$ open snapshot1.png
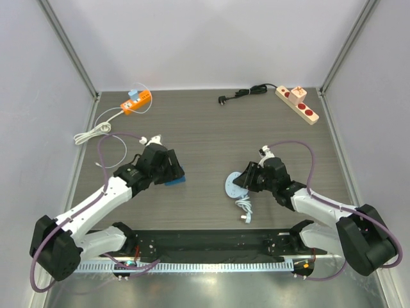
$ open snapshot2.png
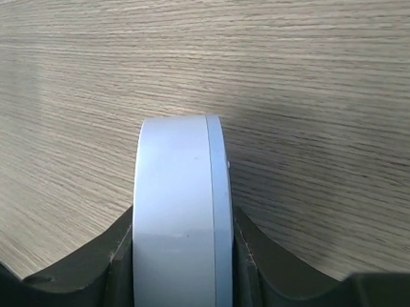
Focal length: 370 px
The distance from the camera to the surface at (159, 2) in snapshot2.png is 207 millimetres.
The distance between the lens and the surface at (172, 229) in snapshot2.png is 101 millimetres.
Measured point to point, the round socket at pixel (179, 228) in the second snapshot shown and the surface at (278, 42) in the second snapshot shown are 102 millimetres apart.
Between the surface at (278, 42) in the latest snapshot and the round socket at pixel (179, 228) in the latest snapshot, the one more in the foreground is the round socket at pixel (179, 228) in the latest snapshot.
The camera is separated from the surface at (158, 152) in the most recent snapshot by 114 millimetres.
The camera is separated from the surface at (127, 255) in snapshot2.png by 96 millimetres.
